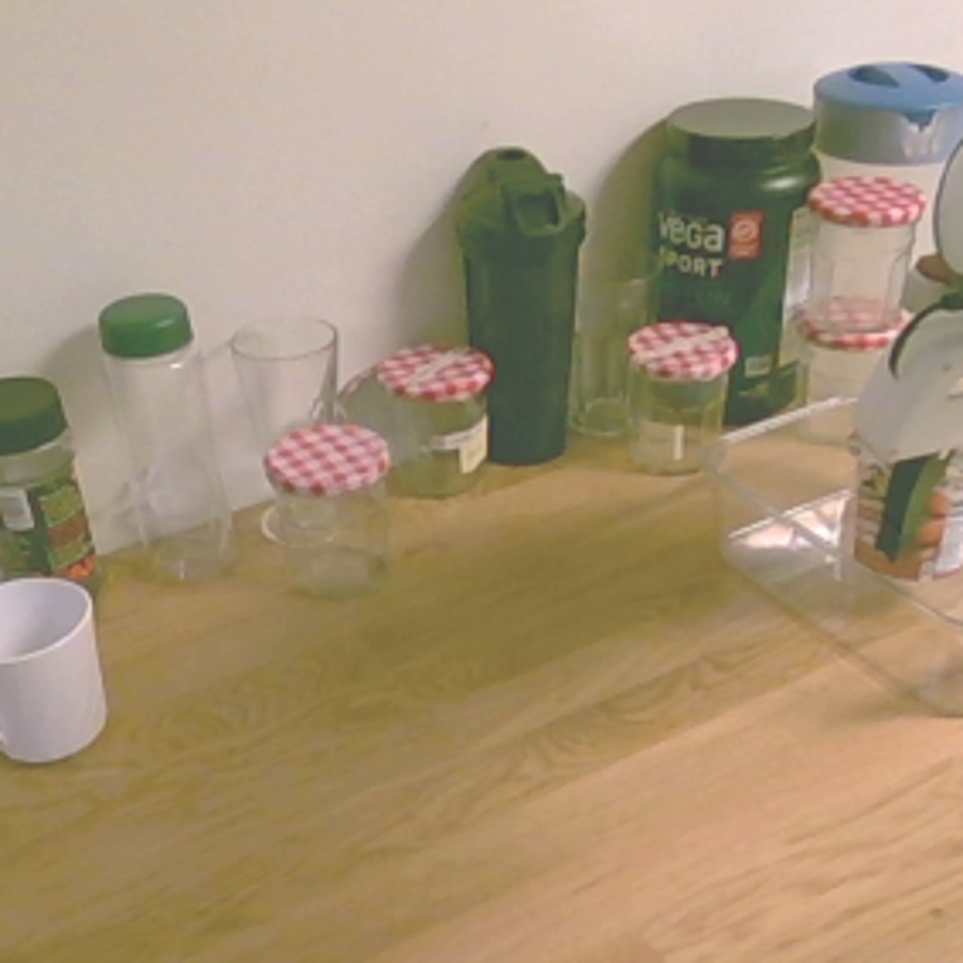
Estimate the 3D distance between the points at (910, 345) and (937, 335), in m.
0.01
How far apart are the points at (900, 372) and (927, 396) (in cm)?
2.0
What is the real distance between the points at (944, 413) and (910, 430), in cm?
2.1
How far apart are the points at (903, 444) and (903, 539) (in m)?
0.10
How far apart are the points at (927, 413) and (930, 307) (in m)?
0.06
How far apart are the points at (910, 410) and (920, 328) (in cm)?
4.4
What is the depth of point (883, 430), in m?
0.72
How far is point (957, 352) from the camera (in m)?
0.69
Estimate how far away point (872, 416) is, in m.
0.72
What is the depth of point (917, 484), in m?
0.78
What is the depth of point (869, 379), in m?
0.72
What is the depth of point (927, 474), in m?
0.77
